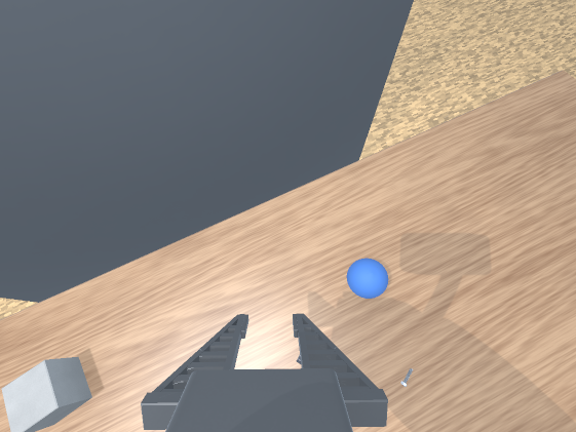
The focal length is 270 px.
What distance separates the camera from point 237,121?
64.2 cm

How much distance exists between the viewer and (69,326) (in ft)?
0.914

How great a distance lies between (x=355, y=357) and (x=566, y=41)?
2241 mm

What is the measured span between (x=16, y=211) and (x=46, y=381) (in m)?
0.537

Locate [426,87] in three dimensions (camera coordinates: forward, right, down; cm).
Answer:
(145.6, 72.8, -67.0)

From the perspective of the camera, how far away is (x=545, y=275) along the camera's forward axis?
28.6cm

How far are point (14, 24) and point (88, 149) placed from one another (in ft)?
0.730

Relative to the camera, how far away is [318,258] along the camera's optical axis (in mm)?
301

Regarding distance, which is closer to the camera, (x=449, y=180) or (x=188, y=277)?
(x=188, y=277)

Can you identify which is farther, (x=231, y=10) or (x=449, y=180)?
(x=231, y=10)

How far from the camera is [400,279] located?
289 millimetres

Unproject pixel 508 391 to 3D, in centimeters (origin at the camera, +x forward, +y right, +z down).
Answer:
(24.4, 19.9, 15.9)

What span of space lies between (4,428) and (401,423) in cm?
37.3

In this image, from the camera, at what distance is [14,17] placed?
13.19 inches

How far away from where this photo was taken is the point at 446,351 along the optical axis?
10.19 inches

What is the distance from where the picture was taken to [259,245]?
0.310m
